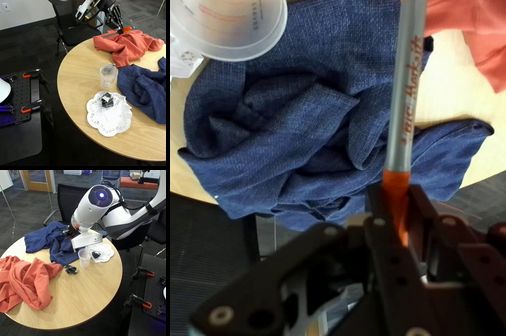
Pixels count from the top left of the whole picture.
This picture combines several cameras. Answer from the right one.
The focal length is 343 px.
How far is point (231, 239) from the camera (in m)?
1.215
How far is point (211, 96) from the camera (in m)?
0.432
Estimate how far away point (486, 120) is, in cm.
61.6
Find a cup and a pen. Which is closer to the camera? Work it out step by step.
Cup: pixel (226, 27), depth ≈ 29.6 cm
Pen: pixel (405, 98), depth ≈ 14.3 cm
Compare the depths: 14.3 < 29.6
Closer: pen
